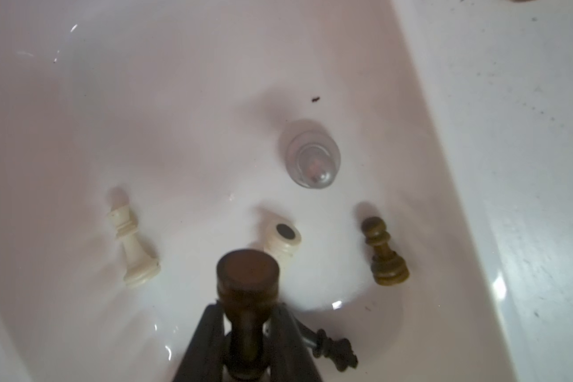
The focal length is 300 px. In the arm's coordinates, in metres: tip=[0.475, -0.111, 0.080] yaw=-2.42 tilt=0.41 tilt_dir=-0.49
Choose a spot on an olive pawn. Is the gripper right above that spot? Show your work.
Olive pawn: pixel (384, 255)
Where the gripper would land: (244, 321)
Gap right in the picture: about 0.059 m
Gap up in the picture: about 0.002 m
Picture right, in the arm's axes = (cos(yaw), sin(yaw)) = (cos(-2.42), sin(-2.42)) = (-0.751, -0.661)
Picture up, in the arm's axes = (-sin(yaw), cos(yaw)) = (0.661, -0.751)
Move = gap right * picture right + gap up * picture up = 0.059 * (-0.751, -0.661) + 0.002 * (0.661, -0.751) = (-0.043, -0.041) m
Goal = tip + move = (0.475, -0.111) + (-0.043, -0.041) = (0.432, -0.152) m
Distance to move = sqrt((-0.043)^2 + (-0.041)^2) = 0.059 m
Lined up (within 0.02 m)? 0.059 >= 0.02, so no
